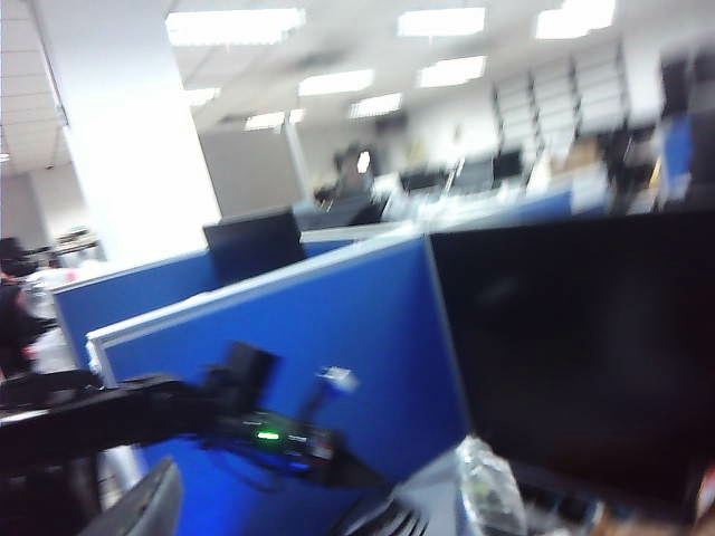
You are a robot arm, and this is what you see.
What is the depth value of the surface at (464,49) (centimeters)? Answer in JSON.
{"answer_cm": 541.5}
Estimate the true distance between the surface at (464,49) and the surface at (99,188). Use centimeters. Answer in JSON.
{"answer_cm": 413.9}
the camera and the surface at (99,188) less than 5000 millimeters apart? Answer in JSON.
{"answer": true}
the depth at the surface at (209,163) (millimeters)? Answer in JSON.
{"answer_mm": 2930}
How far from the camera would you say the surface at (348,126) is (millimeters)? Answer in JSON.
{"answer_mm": 5833}
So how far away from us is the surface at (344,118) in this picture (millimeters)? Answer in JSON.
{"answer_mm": 5841}
